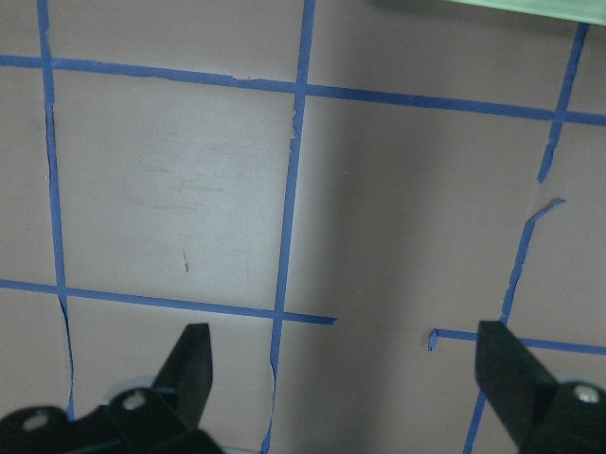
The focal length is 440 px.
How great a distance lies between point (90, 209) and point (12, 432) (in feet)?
1.313

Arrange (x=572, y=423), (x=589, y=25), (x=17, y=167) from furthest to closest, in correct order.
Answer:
(x=17, y=167), (x=589, y=25), (x=572, y=423)

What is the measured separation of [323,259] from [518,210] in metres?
0.198

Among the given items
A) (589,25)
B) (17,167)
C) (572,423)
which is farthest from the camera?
(17,167)

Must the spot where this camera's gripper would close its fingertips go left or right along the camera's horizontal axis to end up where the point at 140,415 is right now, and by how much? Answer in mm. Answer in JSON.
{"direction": "left", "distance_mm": 47}

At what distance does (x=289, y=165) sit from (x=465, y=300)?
0.231m

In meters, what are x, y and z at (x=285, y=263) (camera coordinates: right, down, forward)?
(-0.026, 0.039, 0.459)

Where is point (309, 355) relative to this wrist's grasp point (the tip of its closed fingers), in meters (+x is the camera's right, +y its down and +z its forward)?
(-0.013, 0.105, 0.333)

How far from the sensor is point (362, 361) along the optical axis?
1.614 ft

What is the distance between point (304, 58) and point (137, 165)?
19.0 cm

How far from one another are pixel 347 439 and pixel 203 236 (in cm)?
29.5

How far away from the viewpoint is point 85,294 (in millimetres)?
481

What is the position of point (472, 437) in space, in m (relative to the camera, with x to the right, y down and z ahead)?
(0.188, 0.248, 0.517)

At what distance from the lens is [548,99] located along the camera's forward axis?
0.401m

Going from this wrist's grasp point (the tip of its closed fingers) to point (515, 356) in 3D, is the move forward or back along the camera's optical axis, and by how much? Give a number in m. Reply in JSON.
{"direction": "back", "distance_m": 0.041}

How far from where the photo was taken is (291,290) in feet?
1.539

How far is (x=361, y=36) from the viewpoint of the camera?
39.1cm

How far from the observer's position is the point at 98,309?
485 mm

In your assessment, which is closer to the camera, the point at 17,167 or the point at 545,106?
the point at 545,106

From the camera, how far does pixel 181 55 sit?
1.315 feet

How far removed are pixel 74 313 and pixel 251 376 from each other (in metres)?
0.208

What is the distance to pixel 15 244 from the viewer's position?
466 millimetres

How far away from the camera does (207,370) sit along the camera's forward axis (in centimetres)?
14.0

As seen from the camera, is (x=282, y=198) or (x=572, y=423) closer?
(x=572, y=423)

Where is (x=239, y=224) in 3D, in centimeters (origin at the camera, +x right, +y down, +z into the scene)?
(-7.2, -0.1, 44.8)

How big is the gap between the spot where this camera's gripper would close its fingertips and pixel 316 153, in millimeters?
286
